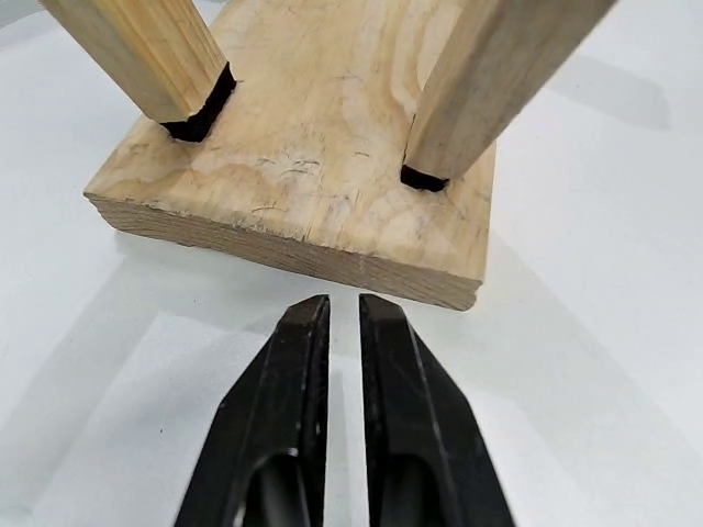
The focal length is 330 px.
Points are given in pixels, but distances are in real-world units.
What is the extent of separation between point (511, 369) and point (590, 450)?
3.2cm

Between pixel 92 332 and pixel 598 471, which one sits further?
pixel 92 332

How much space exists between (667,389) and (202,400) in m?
0.156

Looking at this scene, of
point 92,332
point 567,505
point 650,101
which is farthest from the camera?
point 650,101

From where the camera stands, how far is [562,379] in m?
0.113

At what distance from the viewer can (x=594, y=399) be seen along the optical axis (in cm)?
11.0

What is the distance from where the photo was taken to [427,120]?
0.099 m

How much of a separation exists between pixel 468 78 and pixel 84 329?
149mm

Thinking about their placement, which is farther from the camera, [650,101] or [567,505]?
[650,101]

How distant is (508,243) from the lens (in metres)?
0.132

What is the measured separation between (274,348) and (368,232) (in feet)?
0.182

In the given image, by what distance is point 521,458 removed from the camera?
0.342 ft

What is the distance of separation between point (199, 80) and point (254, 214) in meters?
0.050

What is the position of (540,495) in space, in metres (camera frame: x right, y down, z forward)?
(0.058, 0.063, 0.100)

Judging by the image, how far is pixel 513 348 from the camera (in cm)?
11.7

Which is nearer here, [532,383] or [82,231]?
[532,383]

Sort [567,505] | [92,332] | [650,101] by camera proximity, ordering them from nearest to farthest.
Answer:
[567,505], [92,332], [650,101]

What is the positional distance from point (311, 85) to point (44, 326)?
0.140m

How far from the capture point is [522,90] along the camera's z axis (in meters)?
0.076

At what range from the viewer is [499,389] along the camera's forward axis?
0.112 meters

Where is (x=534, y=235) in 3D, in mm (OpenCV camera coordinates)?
(75, -20, 134)

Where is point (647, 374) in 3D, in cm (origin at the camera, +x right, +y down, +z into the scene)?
(10.2, 3.1, 11.3)

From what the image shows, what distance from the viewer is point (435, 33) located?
15.5 cm
